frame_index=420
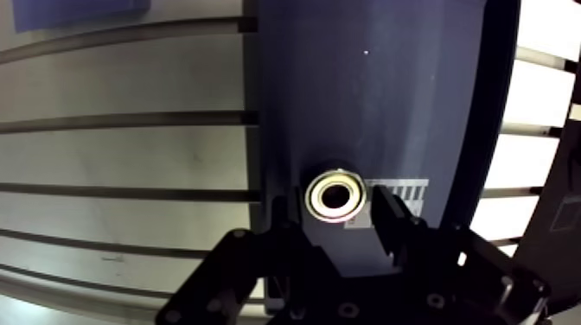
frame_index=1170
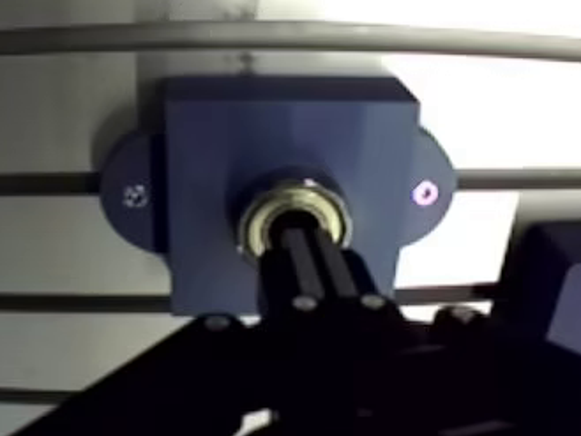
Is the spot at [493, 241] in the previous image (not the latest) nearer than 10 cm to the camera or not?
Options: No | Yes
No
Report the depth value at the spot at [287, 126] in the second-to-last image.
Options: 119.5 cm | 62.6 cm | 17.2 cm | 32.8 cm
17.2 cm
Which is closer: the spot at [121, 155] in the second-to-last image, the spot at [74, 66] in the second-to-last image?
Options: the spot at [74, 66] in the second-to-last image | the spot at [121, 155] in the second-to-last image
the spot at [74, 66] in the second-to-last image
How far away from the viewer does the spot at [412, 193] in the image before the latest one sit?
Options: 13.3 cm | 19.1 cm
19.1 cm
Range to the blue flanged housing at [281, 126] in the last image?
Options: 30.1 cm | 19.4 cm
19.4 cm
